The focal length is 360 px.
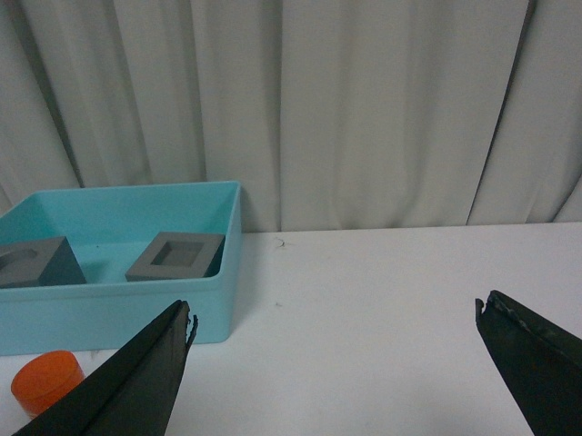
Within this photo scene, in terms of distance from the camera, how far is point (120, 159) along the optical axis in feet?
1.776

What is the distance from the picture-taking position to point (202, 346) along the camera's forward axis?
417 millimetres

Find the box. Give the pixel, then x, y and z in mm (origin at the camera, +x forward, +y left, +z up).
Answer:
[117, 314], at (379, 183, -97)

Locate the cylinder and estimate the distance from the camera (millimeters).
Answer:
[46, 380], 291 millimeters

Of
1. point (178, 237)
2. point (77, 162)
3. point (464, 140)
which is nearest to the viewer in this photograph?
point (178, 237)

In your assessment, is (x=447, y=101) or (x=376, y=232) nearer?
(x=447, y=101)

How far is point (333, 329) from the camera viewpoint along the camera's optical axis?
1.425 feet

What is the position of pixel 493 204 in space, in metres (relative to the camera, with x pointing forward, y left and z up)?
(0.598, -0.335, 0.029)

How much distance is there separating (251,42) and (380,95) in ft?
0.606

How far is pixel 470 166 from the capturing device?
1.803ft

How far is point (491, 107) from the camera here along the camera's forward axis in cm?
49.2

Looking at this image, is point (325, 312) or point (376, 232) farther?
point (376, 232)

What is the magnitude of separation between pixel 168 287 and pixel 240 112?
0.264 metres

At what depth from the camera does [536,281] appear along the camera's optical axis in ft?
1.640

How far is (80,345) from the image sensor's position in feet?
1.335

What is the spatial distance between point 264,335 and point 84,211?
1.187 ft

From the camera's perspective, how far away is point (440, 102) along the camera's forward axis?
495 mm

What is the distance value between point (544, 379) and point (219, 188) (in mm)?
516

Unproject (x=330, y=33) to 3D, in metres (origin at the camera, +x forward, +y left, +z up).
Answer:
(0.438, -0.047, 0.231)
